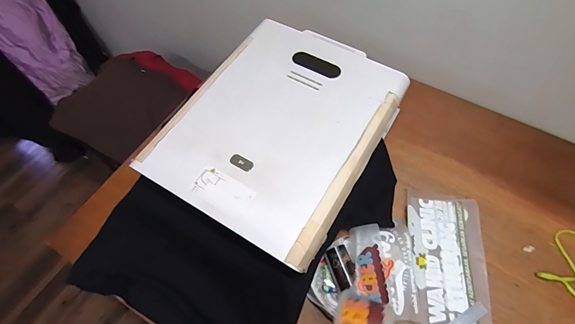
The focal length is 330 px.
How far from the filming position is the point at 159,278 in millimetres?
622

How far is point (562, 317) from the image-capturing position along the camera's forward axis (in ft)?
2.164

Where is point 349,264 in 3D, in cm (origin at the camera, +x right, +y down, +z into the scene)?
(12.5, 20.6, 65.8)

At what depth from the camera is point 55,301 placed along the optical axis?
141.4 cm

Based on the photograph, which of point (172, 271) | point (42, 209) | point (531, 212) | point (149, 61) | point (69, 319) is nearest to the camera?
point (172, 271)

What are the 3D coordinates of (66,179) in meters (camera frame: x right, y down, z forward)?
(-1.166, 0.093, 1.725)

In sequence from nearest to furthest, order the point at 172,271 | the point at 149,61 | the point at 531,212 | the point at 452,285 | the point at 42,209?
the point at 172,271 → the point at 452,285 → the point at 531,212 → the point at 149,61 → the point at 42,209

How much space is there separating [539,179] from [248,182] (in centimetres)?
74.8

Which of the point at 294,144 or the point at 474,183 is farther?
the point at 474,183

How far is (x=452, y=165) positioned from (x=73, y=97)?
1.308 m

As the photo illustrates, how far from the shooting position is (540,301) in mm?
679

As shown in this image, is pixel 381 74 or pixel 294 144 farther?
pixel 381 74

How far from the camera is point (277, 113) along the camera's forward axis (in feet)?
2.320

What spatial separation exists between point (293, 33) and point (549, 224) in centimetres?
75.9

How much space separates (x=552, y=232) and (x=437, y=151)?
304 millimetres

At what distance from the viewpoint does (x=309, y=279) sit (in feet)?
2.147

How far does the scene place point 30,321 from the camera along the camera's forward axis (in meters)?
1.388

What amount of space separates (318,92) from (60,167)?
5.565 ft

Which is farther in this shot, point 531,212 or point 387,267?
point 531,212

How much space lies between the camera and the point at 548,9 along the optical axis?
3.043 feet

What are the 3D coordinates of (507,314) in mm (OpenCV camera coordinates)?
(448, 310, 667)

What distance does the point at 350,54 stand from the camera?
31.09 inches

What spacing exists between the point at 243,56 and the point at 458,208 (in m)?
0.622
